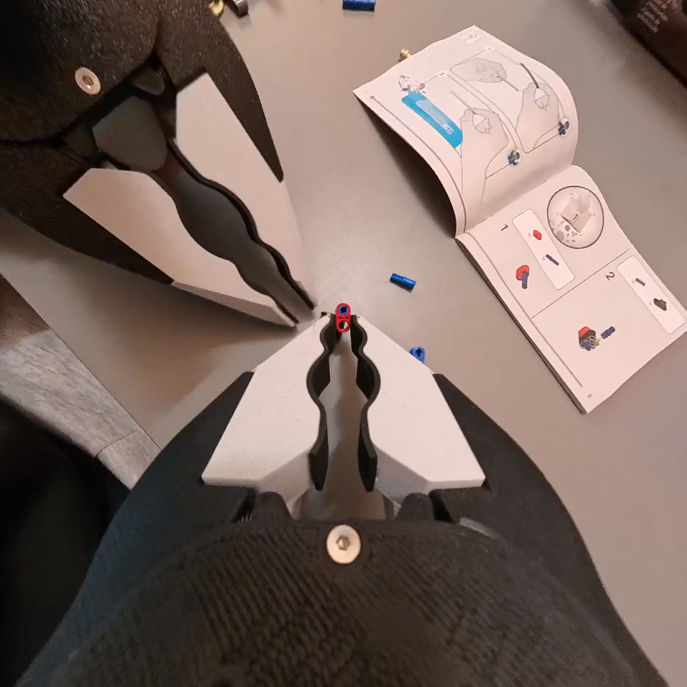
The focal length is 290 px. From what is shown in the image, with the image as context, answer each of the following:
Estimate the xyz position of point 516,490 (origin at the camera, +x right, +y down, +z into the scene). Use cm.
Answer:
(3.7, 3.1, 6.2)

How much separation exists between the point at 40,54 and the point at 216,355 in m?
0.125

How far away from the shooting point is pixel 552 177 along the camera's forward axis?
0.199 metres

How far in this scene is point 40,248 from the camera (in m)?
0.169

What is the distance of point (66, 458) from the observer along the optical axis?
176mm

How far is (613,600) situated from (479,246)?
222mm

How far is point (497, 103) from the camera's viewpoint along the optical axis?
0.180 metres

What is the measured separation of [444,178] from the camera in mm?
174

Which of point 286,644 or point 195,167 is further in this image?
point 195,167

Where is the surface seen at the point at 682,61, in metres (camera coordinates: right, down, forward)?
(0.252, -0.210, 0.214)

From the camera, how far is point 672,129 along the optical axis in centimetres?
21.5

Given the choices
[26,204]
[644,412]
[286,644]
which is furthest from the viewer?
[644,412]

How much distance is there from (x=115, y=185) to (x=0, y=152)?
0.027 meters

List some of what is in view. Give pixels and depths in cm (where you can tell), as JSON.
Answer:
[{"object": "open instruction booklet", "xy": [520, 204], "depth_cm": 19.5}, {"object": "small red lego connector", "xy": [342, 316], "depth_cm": 14.7}, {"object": "loose blue pin", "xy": [403, 281], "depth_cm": 17.8}, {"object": "blue connector", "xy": [418, 353]}]

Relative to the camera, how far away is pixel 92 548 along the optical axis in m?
0.156

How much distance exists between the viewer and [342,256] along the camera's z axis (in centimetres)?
18.3

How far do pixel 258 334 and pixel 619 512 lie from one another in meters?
0.241

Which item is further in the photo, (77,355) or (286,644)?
(77,355)
